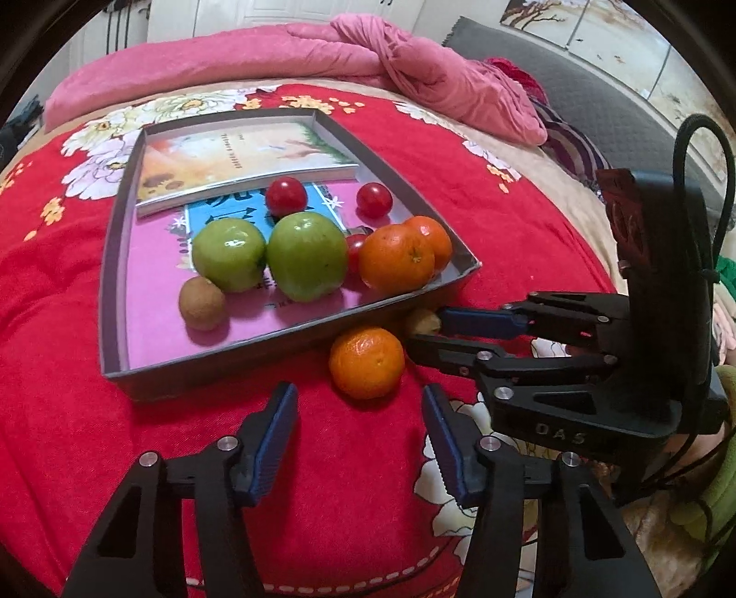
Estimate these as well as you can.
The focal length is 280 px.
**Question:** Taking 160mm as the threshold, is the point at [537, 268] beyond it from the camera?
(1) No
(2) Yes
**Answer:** (2) Yes

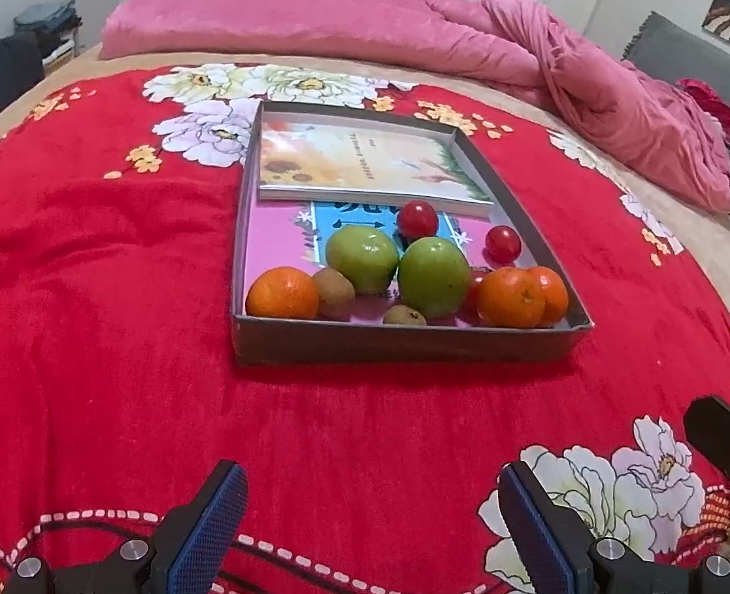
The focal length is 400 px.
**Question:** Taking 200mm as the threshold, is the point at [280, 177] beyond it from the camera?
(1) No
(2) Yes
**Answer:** (2) Yes

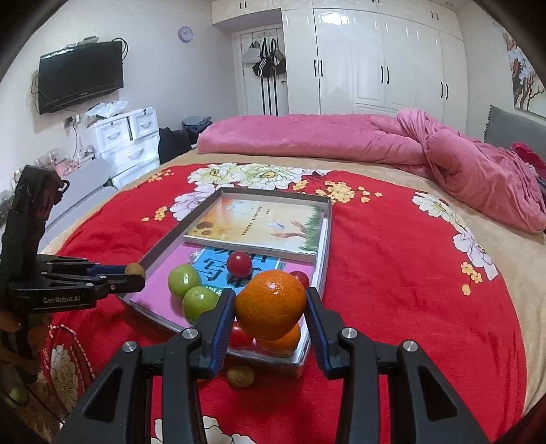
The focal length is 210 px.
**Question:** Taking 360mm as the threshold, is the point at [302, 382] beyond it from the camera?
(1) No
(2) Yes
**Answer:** (1) No

